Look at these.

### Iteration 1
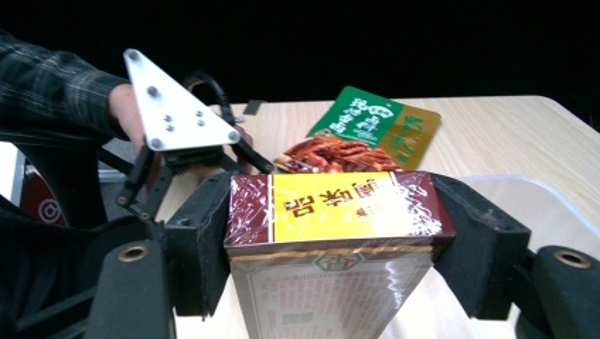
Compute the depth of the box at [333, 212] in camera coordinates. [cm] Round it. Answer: 8 cm
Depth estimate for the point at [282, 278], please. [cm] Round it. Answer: 9 cm

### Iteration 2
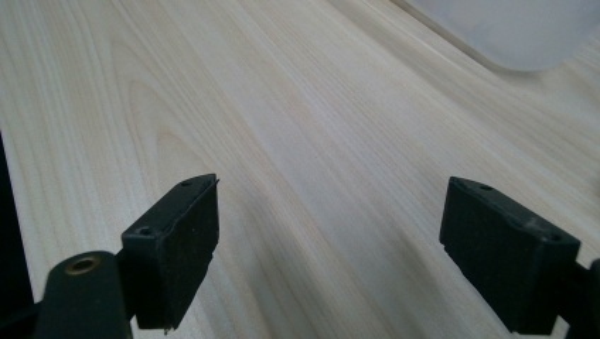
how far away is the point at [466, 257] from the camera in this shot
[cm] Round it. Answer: 8 cm
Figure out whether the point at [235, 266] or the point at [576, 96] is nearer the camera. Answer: the point at [235, 266]

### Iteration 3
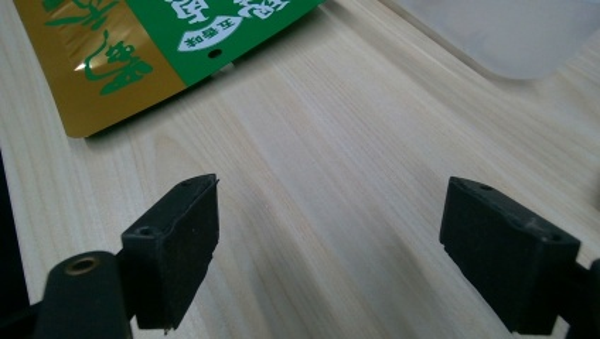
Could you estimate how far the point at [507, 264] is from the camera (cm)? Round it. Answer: 7 cm
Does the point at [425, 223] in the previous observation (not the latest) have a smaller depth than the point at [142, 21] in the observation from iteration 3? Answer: yes
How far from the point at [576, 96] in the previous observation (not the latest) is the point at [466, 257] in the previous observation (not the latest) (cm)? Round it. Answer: 12 cm
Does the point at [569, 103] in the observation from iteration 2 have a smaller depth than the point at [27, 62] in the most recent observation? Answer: yes
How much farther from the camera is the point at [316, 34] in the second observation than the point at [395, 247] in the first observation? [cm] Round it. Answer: 10 cm
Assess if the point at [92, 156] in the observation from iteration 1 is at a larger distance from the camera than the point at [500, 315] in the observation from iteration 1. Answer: yes
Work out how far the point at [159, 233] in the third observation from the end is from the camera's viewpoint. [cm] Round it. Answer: 25 cm
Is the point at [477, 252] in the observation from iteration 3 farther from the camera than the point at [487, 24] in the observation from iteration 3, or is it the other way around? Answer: the point at [487, 24] in the observation from iteration 3
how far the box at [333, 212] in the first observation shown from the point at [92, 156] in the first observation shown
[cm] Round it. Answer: 50 cm
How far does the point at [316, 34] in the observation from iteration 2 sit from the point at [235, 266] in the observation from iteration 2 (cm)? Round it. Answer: 13 cm
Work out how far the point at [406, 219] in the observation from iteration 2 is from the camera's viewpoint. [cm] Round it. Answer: 12 cm
